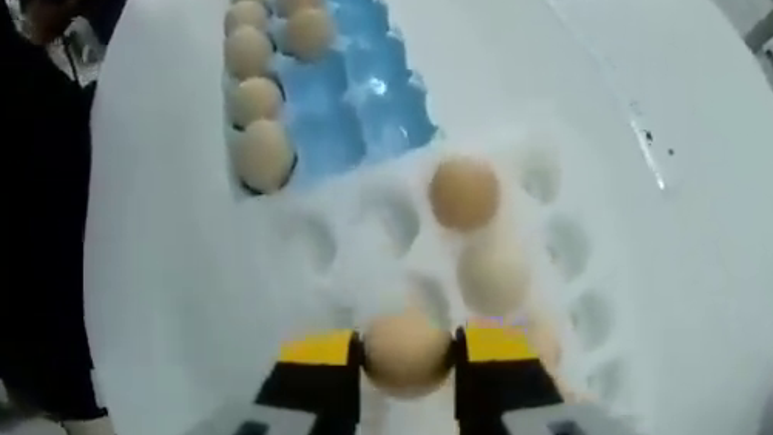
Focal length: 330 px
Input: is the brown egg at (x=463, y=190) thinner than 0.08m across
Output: Yes
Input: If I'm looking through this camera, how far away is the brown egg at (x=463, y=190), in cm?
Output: Around 17.6cm.
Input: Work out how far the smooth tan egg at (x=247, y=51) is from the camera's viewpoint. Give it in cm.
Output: It's 20.5cm away.
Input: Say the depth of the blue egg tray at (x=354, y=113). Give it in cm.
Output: The depth is 20.6cm.
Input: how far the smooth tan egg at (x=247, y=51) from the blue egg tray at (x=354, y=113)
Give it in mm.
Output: Approximately 97mm.
